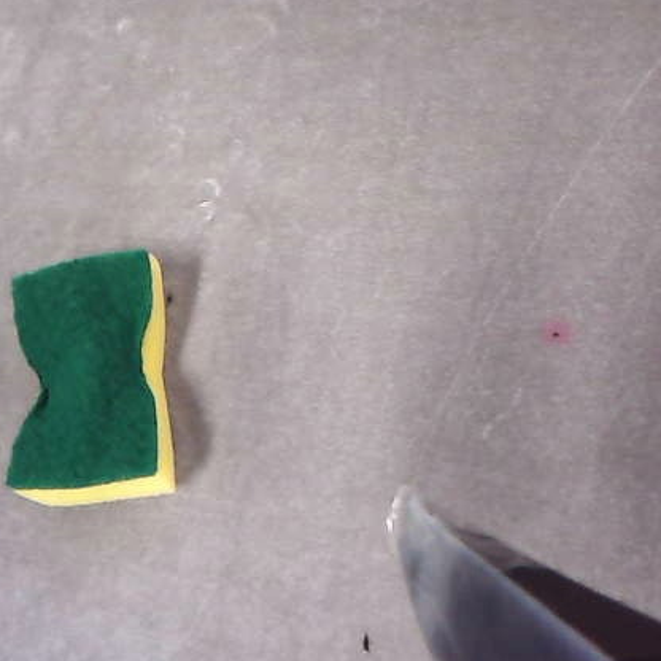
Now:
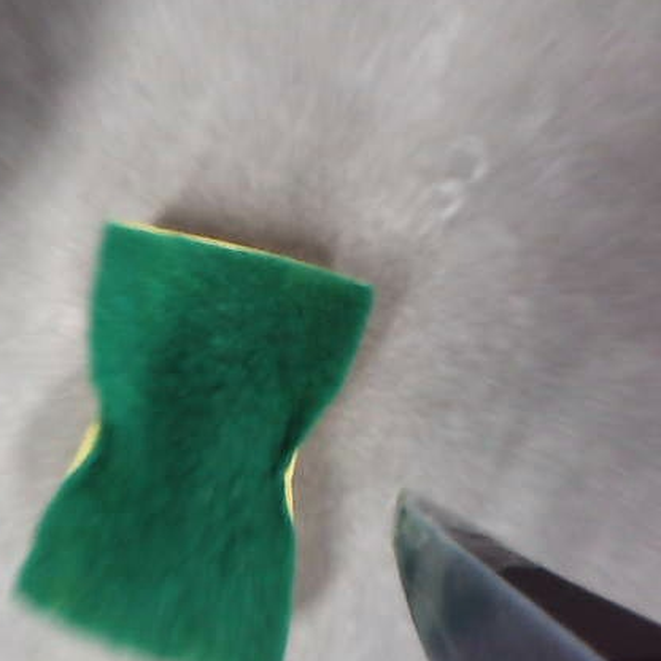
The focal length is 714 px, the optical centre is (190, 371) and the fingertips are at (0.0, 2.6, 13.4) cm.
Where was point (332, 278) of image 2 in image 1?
[125, 253]
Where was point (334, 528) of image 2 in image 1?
[203, 408]
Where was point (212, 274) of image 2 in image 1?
[65, 277]
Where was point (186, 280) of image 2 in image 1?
[54, 286]
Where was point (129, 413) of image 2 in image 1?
[50, 370]
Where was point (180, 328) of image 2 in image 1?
[58, 312]
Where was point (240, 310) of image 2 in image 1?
[83, 288]
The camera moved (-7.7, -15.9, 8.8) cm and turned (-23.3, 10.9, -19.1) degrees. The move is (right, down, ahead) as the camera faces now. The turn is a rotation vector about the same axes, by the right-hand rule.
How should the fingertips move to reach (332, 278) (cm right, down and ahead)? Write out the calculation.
Same point in image 1: (125, 253)
Lens distortion: small
Corrected for the turn = (125, 253) rotated by (23.3, -10.9, 19.1) degrees = (68, -138)
Shift in y = -138 - 278 = -416 px
Pixels from centre = -138 - 371 = -509 px
Depth = (focal length * move down - pixels from centre * move ahead) / shift = (714 * (-15.9) - (-509) * 8.8) / (-416) = (-11352.6 - (-4479.2)) / (-416) = -6873.4 / (-416) = 16.5 cm
Right of the camera = (x - centre x) * depth / focal length = (332 - 190) * 16.5 / 714 = 3.3 cm
Down from the camera = (y - centre y) * depth / focal length = (278 - 371) * 16.5 / 714 = -2.1 cm
From the fingertips = (right, down, depth) - fingertips = (3.3, -2.1, 16.5) - (0.0, 2.6, 13.4) = (3.3, -4.7, 3.1) cm
If I closed now, would that point be between the fingertips? no
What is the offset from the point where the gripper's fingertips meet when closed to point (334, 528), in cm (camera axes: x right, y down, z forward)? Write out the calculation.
Same point in image 1: (203, 408)
Lens distortion: small
Corrected for the turn = (203, 408) rotated by (23.3, -10.9, 19.1) degrees = (101, 88)
Shift in y = 88 - 528 = -440 px
Pixels from centre = 88 - 371 = -283 px
Depth = (focal length * move down - pixels from centre * move ahead) / shift = (714 * (-15.9) - (-283) * 8.8) / (-440) = (-11352.6 - (-2490.4)) / (-440) = -8862.2 / (-440) = 20.1 cm
Right of the camera = (x - centre x) * depth / focal length = (334 - 190) * 20.1 / 714 = 4.1 cm
Down from the camera = (y - centre y) * depth / focal length = (528 - 371) * 20.1 / 714 = 4.4 cm
From the fingertips = (right, down, depth) - fingertips = (4.1, 4.4, 20.1) - (0.0, 2.6, 13.4) = (4.1, 1.8, 6.7) cm
If I closed now, would that point be between the fingertips? no
